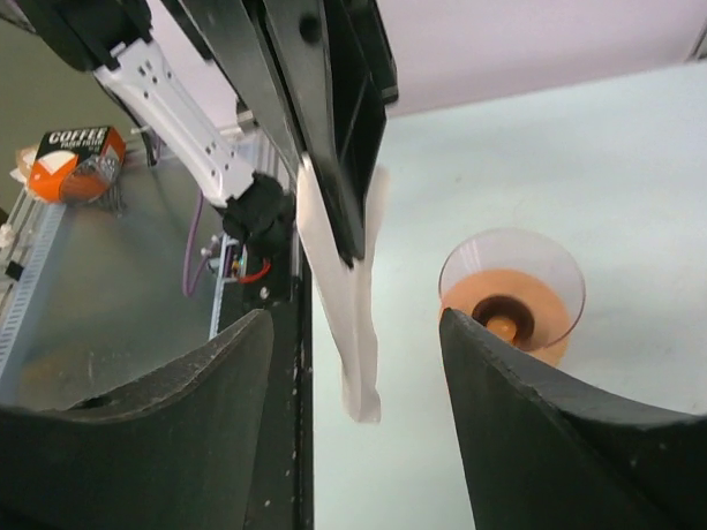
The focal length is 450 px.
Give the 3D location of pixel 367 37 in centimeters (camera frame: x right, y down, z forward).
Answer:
(0.6, -9.9, 19.5)

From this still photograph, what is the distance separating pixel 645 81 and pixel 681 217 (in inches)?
11.25

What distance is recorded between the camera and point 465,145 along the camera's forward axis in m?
0.75

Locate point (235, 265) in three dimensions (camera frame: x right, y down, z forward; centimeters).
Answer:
(-18.3, 0.1, 70.6)

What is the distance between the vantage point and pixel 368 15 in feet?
0.62

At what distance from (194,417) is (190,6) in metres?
0.14

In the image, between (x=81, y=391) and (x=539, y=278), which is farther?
(x=81, y=391)

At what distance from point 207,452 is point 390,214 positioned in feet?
2.06

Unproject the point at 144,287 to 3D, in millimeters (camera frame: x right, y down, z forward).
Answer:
(-334, 36, 723)

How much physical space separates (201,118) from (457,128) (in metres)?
0.44

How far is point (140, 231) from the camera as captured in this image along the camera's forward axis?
2.603 feet

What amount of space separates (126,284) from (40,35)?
410mm

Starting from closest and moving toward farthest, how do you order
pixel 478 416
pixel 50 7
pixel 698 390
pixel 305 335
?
pixel 478 416, pixel 50 7, pixel 698 390, pixel 305 335

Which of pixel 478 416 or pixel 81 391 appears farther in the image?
pixel 81 391

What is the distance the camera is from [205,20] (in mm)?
154

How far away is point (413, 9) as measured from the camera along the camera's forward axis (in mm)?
711

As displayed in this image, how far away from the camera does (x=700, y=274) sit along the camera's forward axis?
55.2 cm

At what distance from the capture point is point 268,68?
15.8 cm

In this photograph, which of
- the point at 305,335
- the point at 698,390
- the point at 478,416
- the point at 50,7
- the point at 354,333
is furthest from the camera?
the point at 305,335

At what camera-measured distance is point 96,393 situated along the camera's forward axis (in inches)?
24.97

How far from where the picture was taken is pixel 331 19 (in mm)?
177

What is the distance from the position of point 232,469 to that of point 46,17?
47.1 cm

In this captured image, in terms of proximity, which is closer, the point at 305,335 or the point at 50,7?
the point at 50,7
